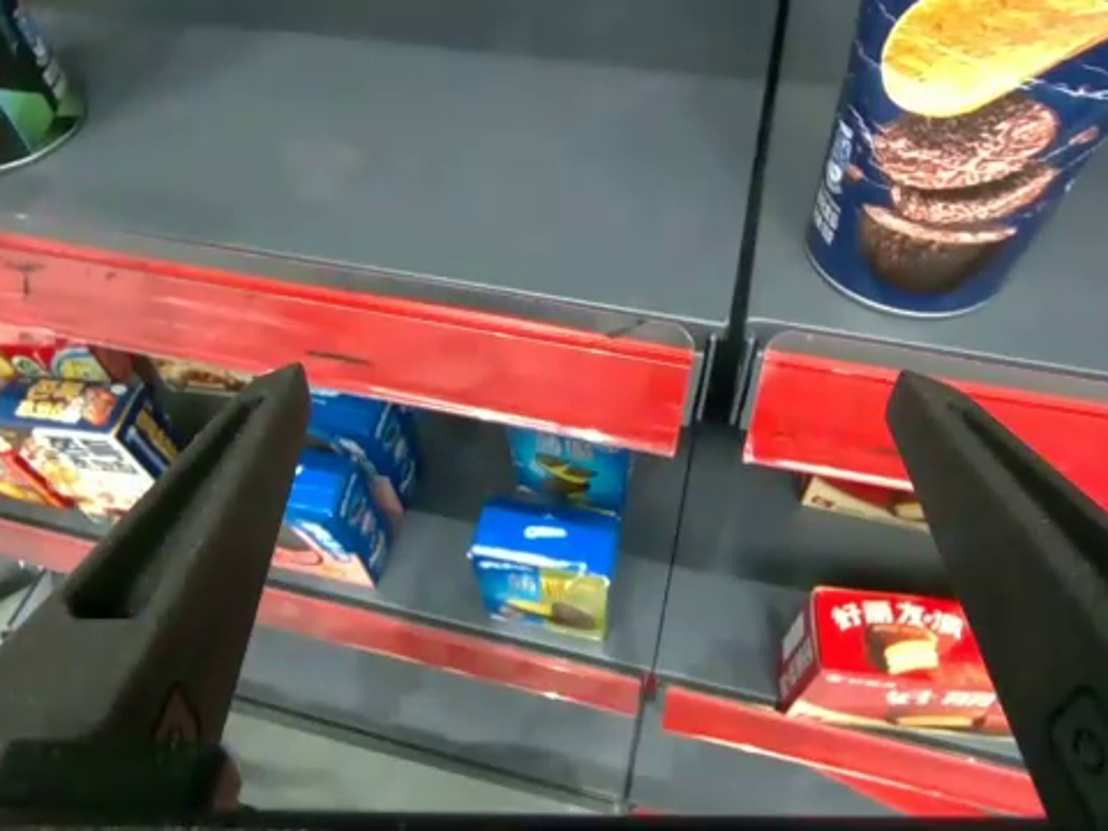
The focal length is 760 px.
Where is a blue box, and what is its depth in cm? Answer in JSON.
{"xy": [541, 555], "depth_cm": 51.0}
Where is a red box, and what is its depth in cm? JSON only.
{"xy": [880, 654], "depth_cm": 48.3}
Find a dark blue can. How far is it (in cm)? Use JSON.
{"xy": [993, 88], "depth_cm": 19.4}
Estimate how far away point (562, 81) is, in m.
0.334
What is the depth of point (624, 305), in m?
0.265
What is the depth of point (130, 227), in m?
0.288
